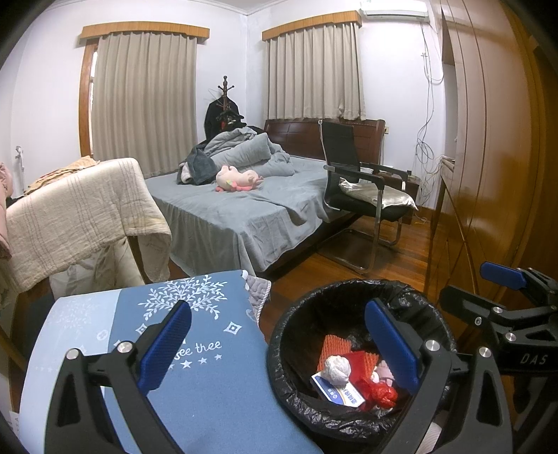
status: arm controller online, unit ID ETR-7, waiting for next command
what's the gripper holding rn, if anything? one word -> nothing
Pixel (407, 100) or the blue-and-white packet @ (336, 392): which one is nearer the camera? -> the blue-and-white packet @ (336, 392)
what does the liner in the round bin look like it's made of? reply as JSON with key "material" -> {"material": "plastic"}
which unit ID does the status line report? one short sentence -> The unit ID is ETR-7.
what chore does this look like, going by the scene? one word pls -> cleaning
